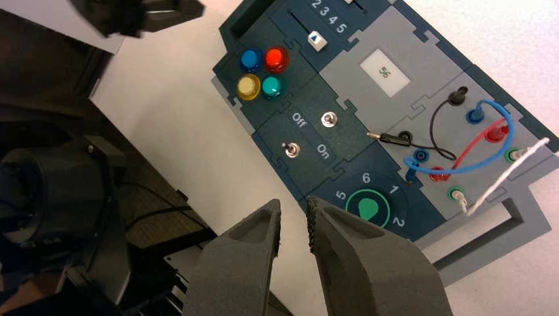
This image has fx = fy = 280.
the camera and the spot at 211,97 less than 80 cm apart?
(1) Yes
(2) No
1
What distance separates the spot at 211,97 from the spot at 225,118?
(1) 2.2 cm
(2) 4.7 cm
2
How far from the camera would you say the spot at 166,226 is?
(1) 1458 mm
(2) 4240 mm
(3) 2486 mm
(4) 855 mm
1
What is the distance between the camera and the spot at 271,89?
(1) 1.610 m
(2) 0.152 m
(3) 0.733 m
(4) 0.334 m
4
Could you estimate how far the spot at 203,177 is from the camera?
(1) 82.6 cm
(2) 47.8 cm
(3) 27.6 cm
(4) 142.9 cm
2
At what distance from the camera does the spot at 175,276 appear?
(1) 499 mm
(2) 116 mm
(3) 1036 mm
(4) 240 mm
1
